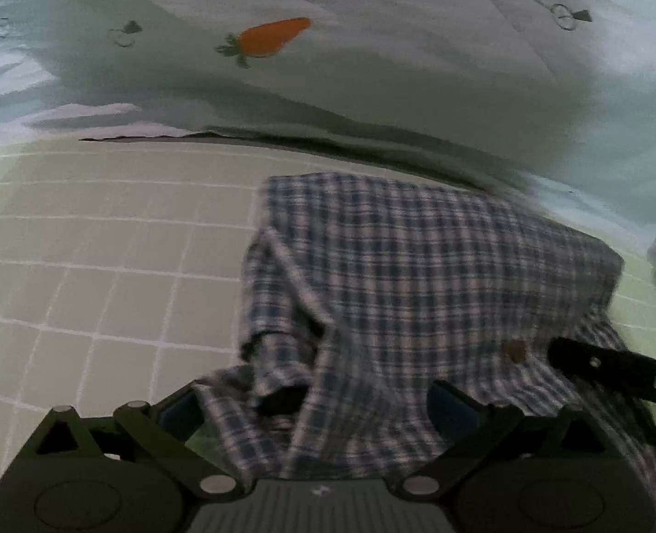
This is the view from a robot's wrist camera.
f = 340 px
What depth does the camera see the spot at pixel [222, 87] at?
A. 174 millimetres
B. 105 millimetres
C. 474 millimetres
D. 287 millimetres
D
Which object, the spot at pixel [130, 482] or the spot at pixel [219, 81], has more distance to the camera?
A. the spot at pixel [219, 81]
B. the spot at pixel [130, 482]
A
How far does the camera sit from the spot at pixel [333, 96]?
A. 306 millimetres
B. 145 millimetres
A
Could you check if the spot at pixel [141, 412] is closer to the camera than 110 millimetres?
A. Yes
B. No
A
The spot at pixel [505, 136] further away than the spot at pixel [395, 26]?
A. No
B. Yes
B
